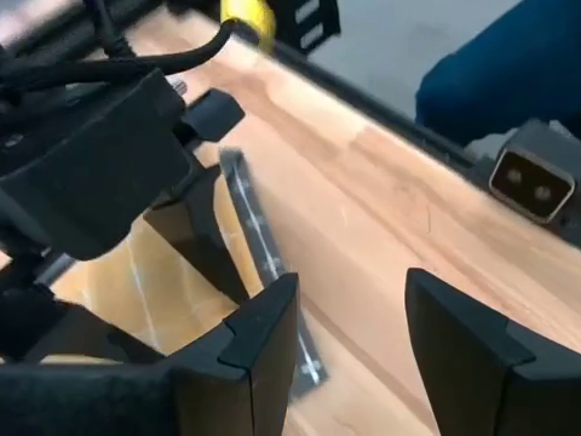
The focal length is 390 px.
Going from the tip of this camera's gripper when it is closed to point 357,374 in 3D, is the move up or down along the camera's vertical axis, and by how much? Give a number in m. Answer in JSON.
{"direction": "down", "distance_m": 0.070}

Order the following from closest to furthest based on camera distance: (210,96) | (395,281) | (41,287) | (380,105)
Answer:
(41,287)
(210,96)
(395,281)
(380,105)

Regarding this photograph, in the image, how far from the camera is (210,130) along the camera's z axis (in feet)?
0.633

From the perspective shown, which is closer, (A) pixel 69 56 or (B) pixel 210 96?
(B) pixel 210 96

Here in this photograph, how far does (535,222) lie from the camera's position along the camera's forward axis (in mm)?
241

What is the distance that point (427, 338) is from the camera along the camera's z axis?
0.295ft

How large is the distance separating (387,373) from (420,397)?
0.021 m

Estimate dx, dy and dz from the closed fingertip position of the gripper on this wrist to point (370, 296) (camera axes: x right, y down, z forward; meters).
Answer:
(0.032, 0.029, 0.134)

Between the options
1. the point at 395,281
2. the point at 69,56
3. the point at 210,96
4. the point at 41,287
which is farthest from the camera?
the point at 69,56

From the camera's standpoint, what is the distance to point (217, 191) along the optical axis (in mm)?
309

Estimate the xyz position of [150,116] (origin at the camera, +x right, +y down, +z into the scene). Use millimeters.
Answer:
(-45, -32, 130)

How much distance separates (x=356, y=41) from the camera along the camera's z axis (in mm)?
1499

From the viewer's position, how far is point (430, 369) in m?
0.089

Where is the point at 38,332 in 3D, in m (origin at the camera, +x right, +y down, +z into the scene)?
(-0.093, 0.043, 0.151)

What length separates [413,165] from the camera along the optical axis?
28.1 cm

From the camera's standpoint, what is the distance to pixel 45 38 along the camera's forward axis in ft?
1.442

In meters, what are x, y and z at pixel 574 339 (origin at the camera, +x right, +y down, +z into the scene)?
(0.158, 0.068, 0.204)

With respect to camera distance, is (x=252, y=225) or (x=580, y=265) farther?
(x=252, y=225)

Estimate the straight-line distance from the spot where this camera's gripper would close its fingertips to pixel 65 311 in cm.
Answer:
11.9

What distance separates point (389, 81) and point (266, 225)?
1.245m

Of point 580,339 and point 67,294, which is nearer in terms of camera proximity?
point 580,339

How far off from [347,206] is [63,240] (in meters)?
0.188

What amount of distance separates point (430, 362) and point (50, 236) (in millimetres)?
116

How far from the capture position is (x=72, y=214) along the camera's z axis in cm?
12.4

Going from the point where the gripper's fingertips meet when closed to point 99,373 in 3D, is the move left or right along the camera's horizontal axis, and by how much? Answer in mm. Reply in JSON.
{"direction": "left", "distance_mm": 36}

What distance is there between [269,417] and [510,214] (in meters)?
0.233

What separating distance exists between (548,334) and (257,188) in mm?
213
